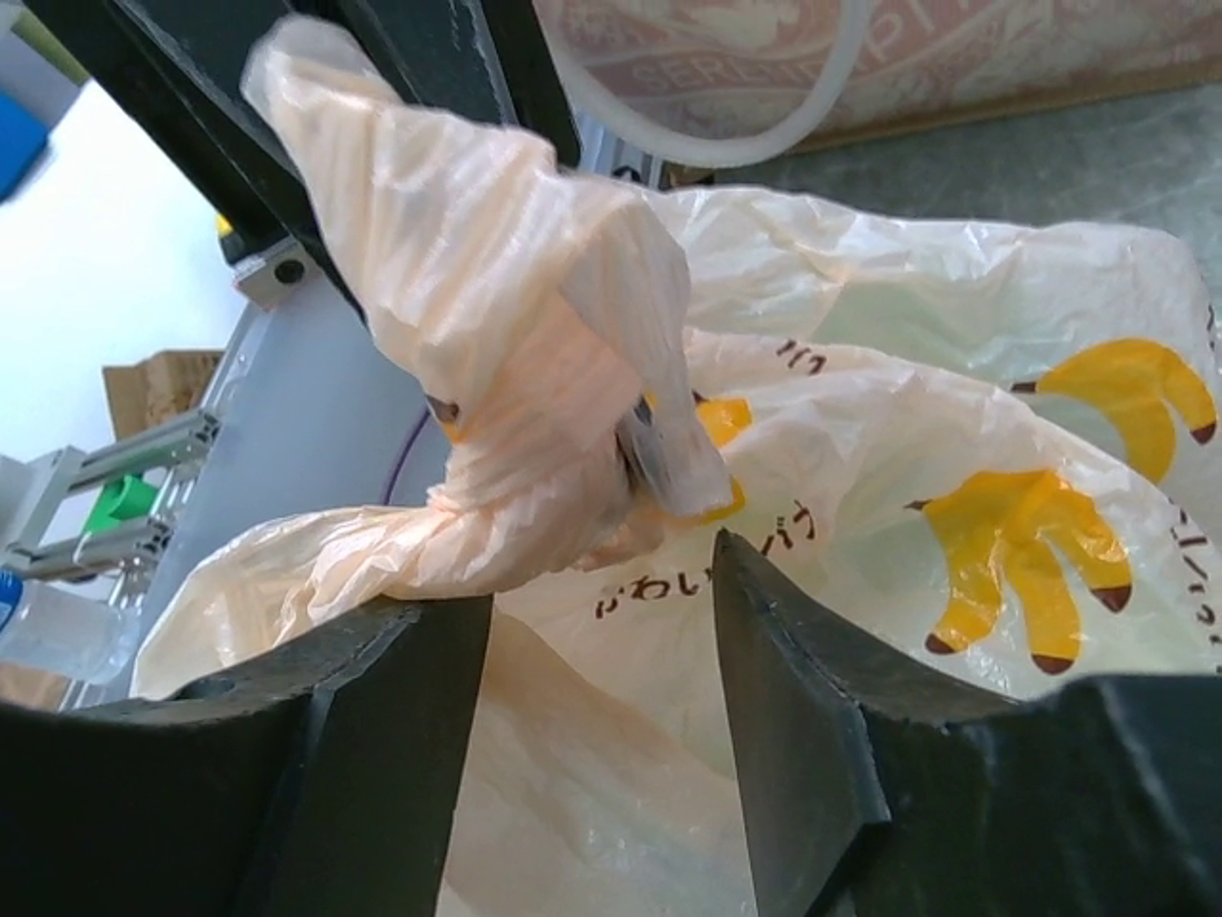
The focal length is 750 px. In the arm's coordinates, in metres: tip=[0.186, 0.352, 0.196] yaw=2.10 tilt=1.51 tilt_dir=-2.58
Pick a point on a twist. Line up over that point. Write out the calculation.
Twist: at (506, 383)
Spot straight below the gripper: (676, 606)
Error right in the picture ≈ 0.022 m, after correcting for the viewing angle (in raw pixels, the point is left of the landing spot)
Error up in the picture ≈ -0.006 m, after correcting for the viewing angle (in raw pixels, the point is above the landing spot)
Picture right, in the arm's axes = (cos(yaw), sin(yaw)) = (cos(2.10), sin(2.10)) = (-0.505, 0.863)
Picture up, in the arm's axes = (-sin(yaw), cos(yaw)) = (-0.863, -0.505)
Move = error right × picture right + error up × picture up = 0.022 × (-0.505, 0.863) + (-0.006) × (-0.863, -0.505) = (-0.006, 0.022) m
New position = tip + move = (0.186, 0.352) + (-0.006, 0.022) = (0.180, 0.374) m
Distance to move = √((-0.006)² + 0.022²) = 0.023 m
Already lined up (within 0.02 m)? 0.023 ≥ 0.02, so no
